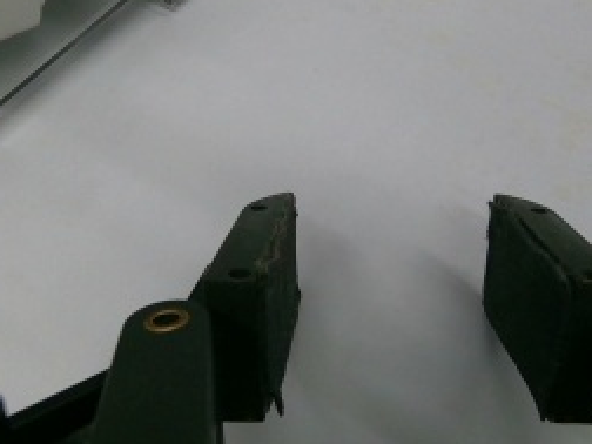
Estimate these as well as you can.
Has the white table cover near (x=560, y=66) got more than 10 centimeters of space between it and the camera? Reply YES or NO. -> YES
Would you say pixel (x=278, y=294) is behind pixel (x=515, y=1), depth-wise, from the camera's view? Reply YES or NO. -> NO
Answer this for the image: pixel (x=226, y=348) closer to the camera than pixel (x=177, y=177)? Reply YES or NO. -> YES
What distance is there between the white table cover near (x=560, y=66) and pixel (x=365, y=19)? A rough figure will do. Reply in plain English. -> Going straight from the white table cover near (x=560, y=66) to pixel (x=365, y=19) covers 6 centimeters.
